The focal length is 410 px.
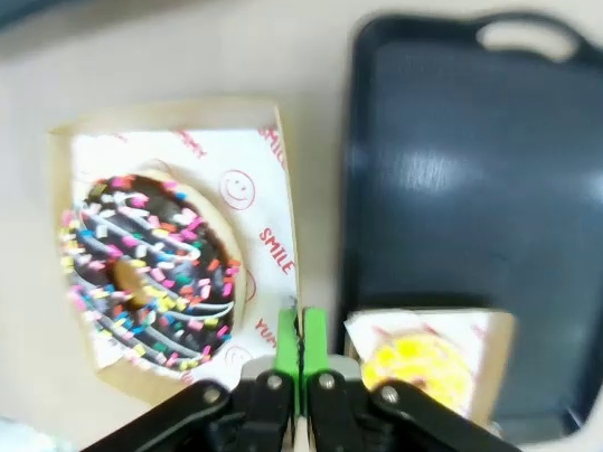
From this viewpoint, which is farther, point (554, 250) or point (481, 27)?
point (554, 250)

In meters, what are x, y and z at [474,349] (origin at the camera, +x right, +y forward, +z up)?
(0.145, 0.308, -0.103)

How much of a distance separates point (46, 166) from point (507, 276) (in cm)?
44.1

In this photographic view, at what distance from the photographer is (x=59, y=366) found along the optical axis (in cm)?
40.4

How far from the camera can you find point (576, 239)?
0.301 meters

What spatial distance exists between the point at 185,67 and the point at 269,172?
0.209 meters

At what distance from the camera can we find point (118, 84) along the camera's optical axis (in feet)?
1.035

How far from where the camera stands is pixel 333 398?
0.313 feet

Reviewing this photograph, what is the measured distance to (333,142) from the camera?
31.0cm

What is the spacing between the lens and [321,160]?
314 millimetres

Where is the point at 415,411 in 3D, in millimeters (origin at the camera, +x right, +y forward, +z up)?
(28, 90, -46)

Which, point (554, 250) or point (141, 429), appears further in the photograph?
point (554, 250)

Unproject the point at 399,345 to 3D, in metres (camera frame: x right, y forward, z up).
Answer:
(0.079, 0.309, -0.095)

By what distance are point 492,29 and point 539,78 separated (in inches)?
2.20

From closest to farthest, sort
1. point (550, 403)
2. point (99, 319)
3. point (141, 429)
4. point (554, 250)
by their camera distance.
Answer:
point (141, 429), point (99, 319), point (554, 250), point (550, 403)

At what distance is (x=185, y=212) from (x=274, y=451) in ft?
0.325

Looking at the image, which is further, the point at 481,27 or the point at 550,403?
the point at 550,403

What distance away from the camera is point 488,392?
12.32 inches

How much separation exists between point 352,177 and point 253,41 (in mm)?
133

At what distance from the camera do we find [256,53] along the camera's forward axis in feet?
0.978

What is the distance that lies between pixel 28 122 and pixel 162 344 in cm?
31.0

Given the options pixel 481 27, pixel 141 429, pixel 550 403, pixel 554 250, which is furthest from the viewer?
pixel 550 403

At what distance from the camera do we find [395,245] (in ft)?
1.045
